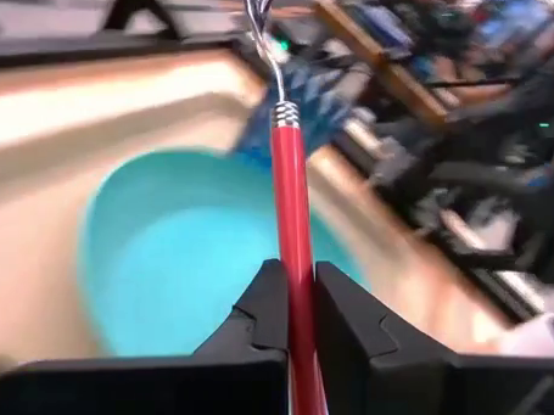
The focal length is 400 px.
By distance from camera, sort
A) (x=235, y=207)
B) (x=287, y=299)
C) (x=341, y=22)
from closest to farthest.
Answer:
(x=287, y=299) → (x=235, y=207) → (x=341, y=22)

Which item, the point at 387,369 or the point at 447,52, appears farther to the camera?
the point at 447,52

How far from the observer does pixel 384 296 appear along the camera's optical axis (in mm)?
439

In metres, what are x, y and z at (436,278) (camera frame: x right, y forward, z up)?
(0.222, 0.549, -0.099)

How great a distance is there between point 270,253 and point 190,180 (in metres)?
0.10

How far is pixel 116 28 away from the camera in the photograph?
49.7 centimetres

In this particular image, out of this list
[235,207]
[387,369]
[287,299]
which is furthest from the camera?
[235,207]

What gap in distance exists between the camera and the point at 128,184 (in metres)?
0.29

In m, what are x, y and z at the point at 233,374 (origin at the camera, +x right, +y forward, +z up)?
(-0.004, 0.035, -0.015)

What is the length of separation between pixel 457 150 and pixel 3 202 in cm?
53.4

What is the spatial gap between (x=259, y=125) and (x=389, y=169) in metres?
0.31

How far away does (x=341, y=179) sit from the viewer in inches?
22.51

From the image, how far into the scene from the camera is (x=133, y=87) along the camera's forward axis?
0.41 meters

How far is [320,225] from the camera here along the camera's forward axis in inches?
15.45

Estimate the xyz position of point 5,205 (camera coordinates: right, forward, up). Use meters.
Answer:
(-0.174, 0.248, 0.001)

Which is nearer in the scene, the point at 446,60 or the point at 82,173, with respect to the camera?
the point at 82,173

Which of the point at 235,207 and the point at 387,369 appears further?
the point at 235,207

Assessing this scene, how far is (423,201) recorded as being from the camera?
62.0 centimetres

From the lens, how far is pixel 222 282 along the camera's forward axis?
0.31 meters

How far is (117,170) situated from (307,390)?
0.23m

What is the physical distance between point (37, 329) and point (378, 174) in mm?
508

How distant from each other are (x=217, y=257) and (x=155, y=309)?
0.250 ft

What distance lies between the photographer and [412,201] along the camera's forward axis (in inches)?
24.29
